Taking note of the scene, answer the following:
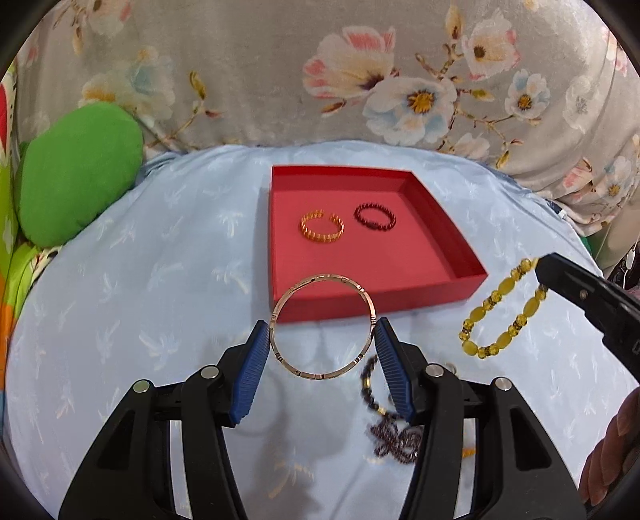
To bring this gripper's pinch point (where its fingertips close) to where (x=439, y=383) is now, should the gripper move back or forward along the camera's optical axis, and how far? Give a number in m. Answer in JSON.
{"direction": "back", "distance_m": 0.064}

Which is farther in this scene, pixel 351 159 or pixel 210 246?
pixel 351 159

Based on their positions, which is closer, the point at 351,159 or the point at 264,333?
the point at 264,333

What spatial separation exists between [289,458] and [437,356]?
0.573ft

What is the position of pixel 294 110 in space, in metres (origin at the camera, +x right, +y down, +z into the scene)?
(-0.054, -0.316, 0.449)

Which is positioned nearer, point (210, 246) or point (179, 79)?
point (210, 246)

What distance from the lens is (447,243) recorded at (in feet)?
1.029

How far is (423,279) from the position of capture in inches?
11.44

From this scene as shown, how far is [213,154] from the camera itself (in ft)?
1.401

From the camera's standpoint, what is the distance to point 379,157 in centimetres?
45.4

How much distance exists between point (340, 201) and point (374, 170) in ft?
0.259

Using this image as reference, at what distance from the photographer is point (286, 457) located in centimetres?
15.2

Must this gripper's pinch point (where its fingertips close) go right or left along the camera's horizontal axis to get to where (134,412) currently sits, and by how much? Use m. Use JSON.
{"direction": "left", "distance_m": 0.058}

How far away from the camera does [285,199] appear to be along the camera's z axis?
372 mm

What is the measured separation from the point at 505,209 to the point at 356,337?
1.583 ft

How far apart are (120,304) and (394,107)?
1.977 feet

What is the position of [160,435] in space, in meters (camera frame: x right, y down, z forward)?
(-0.052, 0.056, 0.051)

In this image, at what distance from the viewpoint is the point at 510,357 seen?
21.9cm

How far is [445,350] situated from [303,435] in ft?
0.547

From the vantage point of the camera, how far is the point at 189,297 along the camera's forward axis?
0.238m

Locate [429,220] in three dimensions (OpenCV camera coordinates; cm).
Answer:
(16.9, -6.1, 35.2)

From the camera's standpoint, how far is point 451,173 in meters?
0.452

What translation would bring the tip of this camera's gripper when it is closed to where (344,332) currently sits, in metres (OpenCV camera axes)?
(0.024, 0.037, 0.104)

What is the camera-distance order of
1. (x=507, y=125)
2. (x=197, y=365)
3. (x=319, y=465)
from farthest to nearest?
1. (x=507, y=125)
2. (x=197, y=365)
3. (x=319, y=465)

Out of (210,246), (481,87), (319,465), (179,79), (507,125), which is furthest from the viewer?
(507,125)

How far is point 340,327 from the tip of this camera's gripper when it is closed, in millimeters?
114

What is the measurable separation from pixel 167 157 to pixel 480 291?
26.50 inches
